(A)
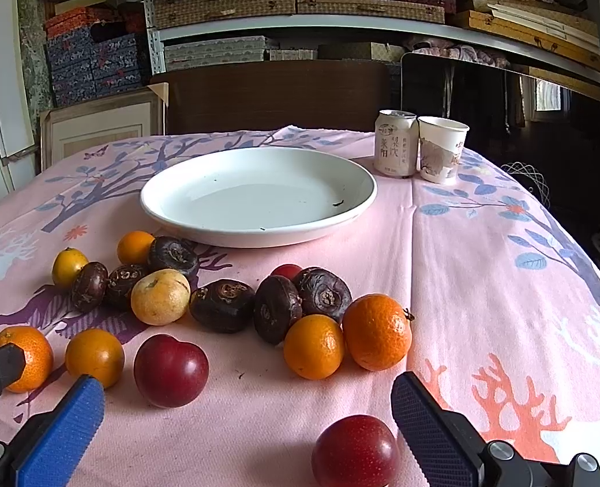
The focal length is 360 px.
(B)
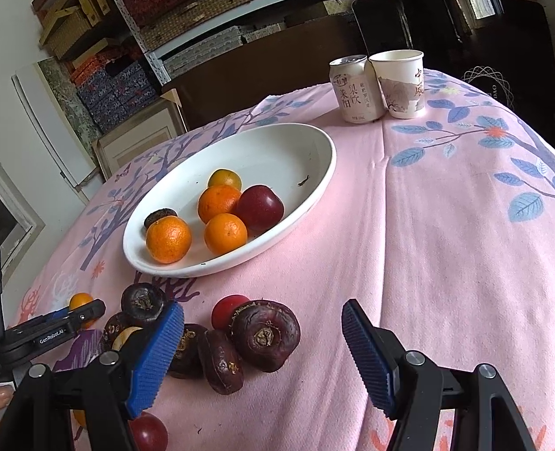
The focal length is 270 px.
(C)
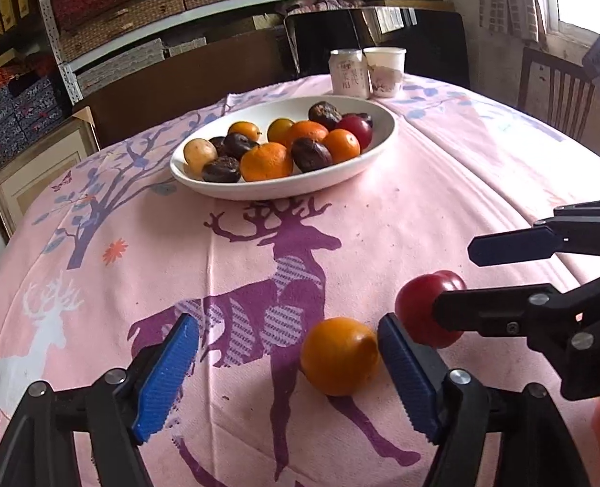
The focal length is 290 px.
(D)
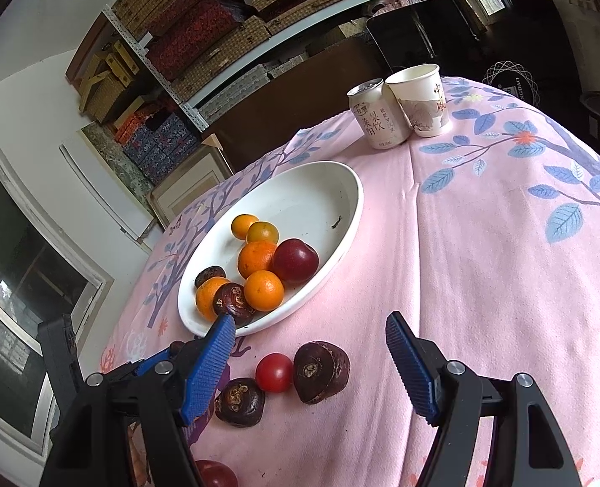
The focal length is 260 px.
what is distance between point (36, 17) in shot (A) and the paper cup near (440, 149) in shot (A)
Close to 1795 millimetres.
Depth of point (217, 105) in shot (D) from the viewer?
Roughly 1112 millimetres.
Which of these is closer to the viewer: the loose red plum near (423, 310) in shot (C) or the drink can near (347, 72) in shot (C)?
I'd say the loose red plum.
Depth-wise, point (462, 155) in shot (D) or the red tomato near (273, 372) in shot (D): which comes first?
It's the red tomato near (273, 372) in shot (D).
